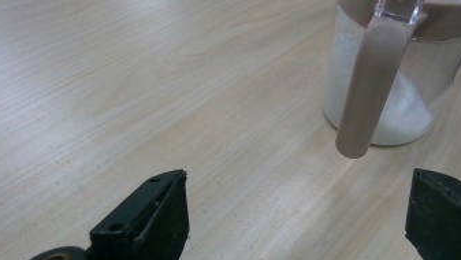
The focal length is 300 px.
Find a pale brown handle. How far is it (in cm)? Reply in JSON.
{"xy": [389, 33], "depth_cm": 11.8}
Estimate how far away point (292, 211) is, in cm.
16.8
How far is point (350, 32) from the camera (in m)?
0.156
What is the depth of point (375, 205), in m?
0.171
